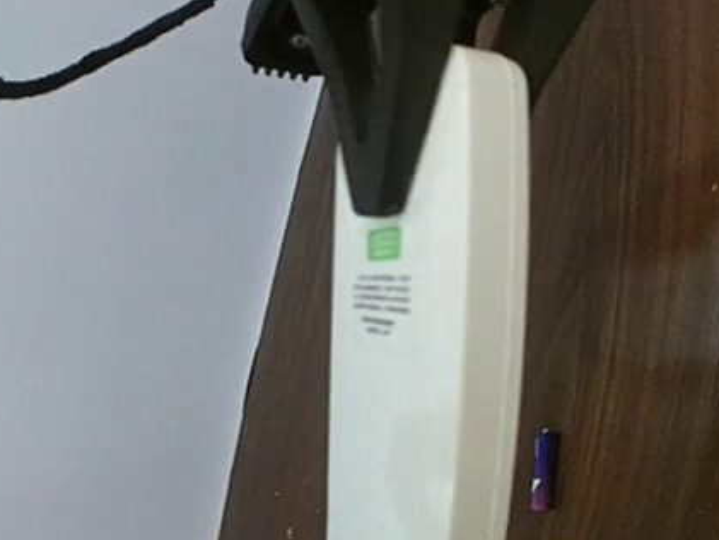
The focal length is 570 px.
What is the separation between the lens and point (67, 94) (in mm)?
578

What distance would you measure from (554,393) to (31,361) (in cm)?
54.9

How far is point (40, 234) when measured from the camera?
572 mm

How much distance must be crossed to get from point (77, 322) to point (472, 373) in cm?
60.8

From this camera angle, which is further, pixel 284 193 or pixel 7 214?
pixel 284 193

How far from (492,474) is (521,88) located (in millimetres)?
67

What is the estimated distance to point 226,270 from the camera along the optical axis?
682mm

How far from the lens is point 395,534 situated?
0.11 metres

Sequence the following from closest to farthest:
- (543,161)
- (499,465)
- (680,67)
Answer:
(499,465) < (680,67) < (543,161)

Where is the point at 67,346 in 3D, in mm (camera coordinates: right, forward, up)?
(-332, 592, -84)

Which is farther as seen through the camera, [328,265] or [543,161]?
[328,265]

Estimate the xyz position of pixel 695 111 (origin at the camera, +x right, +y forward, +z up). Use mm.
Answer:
(177, 261, 85)

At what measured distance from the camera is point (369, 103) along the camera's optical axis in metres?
0.12

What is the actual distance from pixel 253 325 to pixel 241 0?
414mm

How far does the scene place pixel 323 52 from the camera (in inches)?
4.84

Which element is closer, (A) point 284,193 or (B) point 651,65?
(B) point 651,65

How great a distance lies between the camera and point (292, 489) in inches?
20.44

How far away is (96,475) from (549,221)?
0.58 metres

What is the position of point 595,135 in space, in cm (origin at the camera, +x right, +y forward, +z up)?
(14.0, 31.8, 8.1)

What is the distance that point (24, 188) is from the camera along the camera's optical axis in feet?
1.84

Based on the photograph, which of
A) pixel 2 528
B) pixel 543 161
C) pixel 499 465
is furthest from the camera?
pixel 2 528

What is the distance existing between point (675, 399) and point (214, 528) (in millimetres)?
625

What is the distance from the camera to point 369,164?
11.2cm
